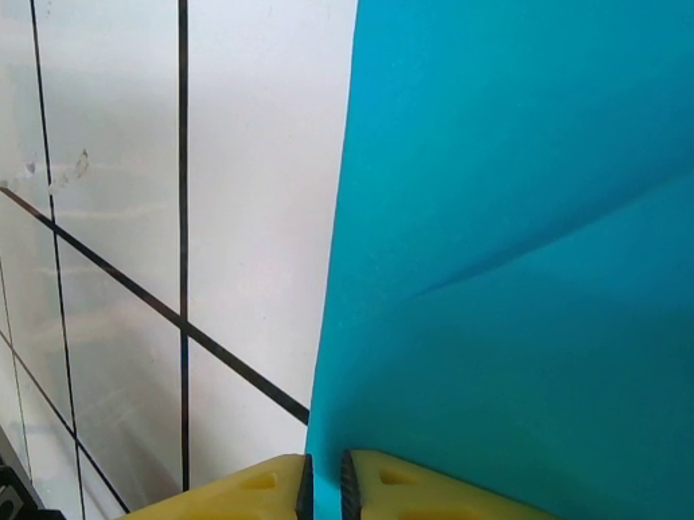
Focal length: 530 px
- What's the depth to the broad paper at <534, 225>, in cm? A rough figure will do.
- 6 cm
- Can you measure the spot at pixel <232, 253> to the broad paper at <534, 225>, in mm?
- 69 mm
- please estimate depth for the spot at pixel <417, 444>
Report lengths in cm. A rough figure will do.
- 8 cm
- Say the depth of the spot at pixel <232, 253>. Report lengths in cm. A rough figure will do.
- 11 cm
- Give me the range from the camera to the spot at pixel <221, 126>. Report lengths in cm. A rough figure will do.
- 11 cm
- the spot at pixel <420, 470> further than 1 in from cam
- yes
